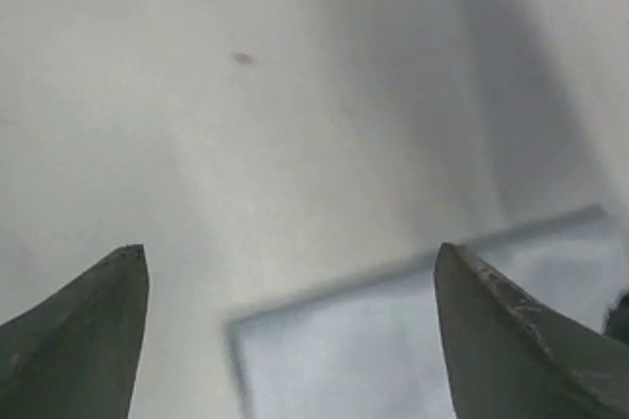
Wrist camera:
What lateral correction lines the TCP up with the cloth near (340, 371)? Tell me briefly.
Measured left/right from the fingertips, the cloth near (340, 371) sits 1.5cm to the right.

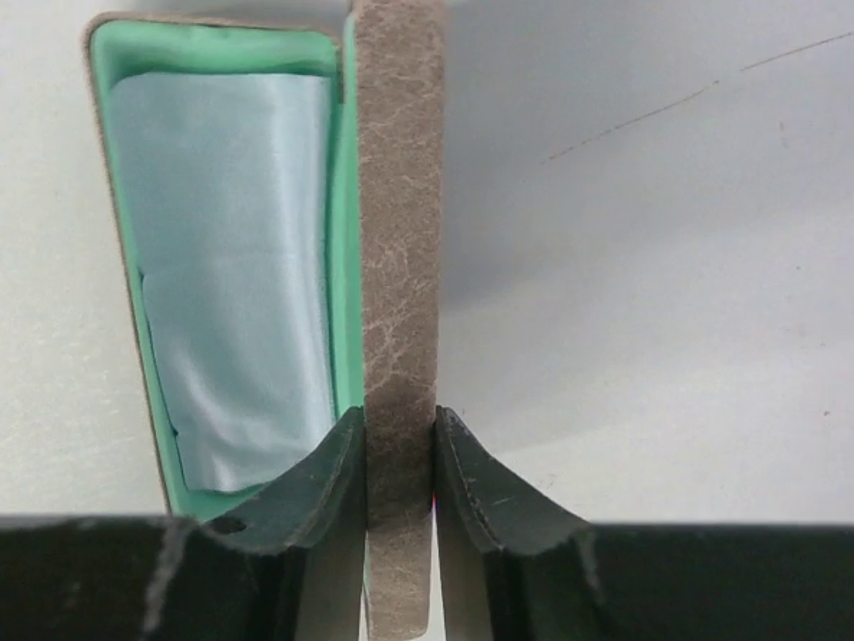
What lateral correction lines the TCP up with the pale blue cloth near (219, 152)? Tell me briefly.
Measured left/right from the fingertips, the pale blue cloth near (219, 152) sits 5.8cm to the left.

